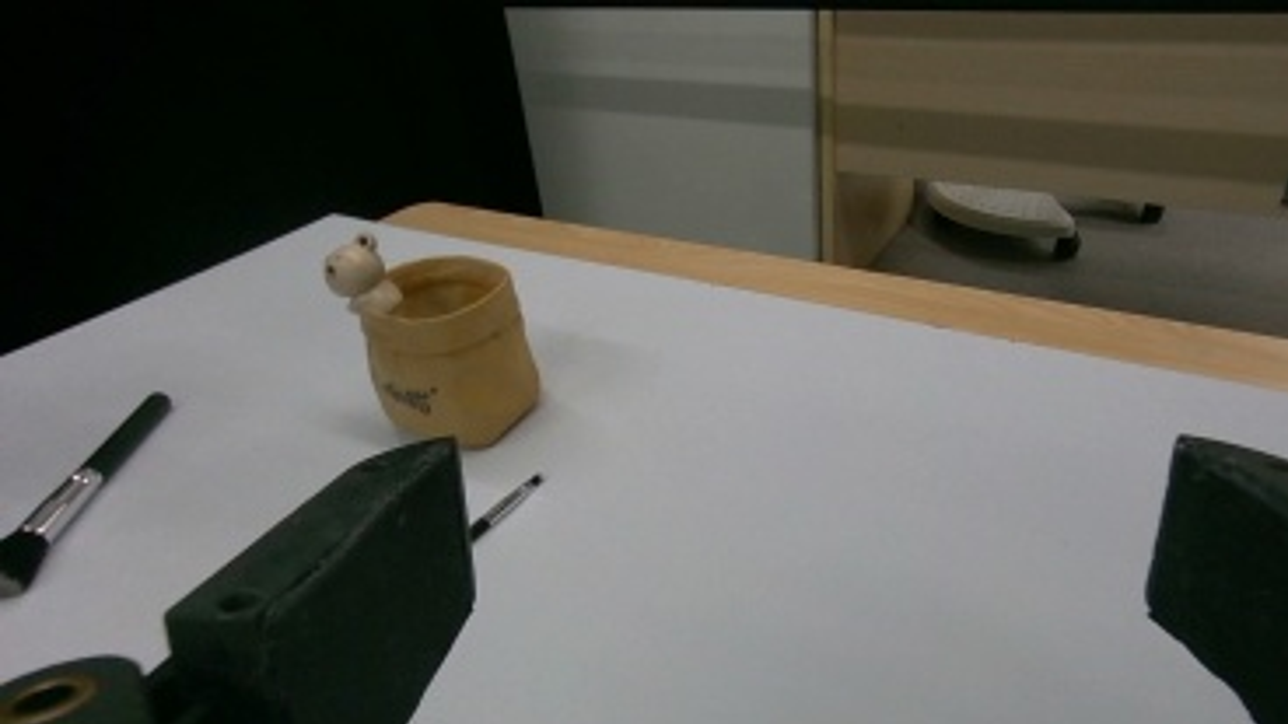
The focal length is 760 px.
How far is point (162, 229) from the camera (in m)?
1.061
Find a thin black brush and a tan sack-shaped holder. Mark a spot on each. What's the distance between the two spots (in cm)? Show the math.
Thin black brush: pixel (505, 508), depth ≈ 35.0 cm
Tan sack-shaped holder: pixel (446, 348), depth ≈ 35.4 cm
Offset in the image plane ≈ 8.0 cm
Depth offset = 35.4 − 35.0 = 0.4 cm
Distance = √(offset in the image plane² + depth offset²) = √(8.0² + 0.4²) = 8.0 cm
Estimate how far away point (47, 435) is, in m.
0.427
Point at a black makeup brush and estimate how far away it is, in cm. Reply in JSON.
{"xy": [68, 491], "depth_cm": 36.8}
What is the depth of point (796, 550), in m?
0.319
